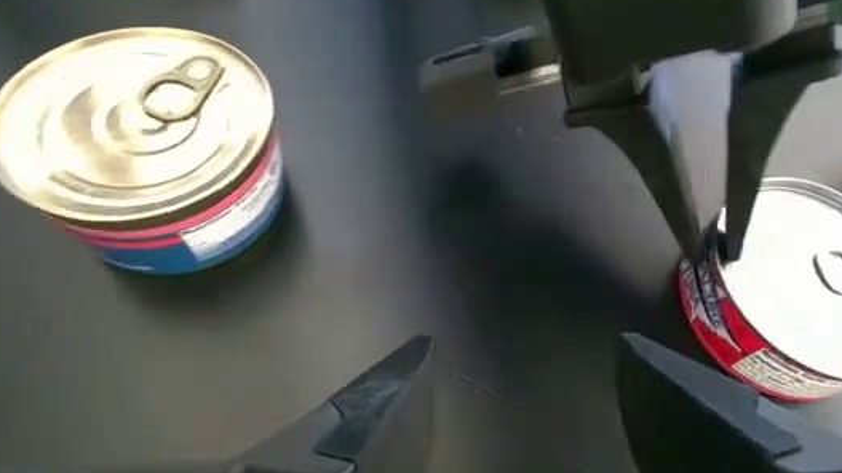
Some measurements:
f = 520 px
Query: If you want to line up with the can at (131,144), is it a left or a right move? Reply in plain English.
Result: With respect to the fingers, the can at (131,144) is located on the left.
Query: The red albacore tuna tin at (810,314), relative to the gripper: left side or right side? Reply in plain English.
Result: The side of the gripper that the red albacore tuna tin at (810,314) is on is the right.
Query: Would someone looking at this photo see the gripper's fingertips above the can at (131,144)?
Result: No.
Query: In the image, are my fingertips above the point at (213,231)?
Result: No.
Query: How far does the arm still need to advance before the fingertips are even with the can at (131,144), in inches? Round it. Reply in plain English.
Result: In the gripper's forward direction, the gap from the tips to the can at (131,144) measures 3 in.
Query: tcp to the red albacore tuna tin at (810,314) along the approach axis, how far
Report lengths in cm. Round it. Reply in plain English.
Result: The axial distance from the jaws to the red albacore tuna tin at (810,314) is 7 cm.
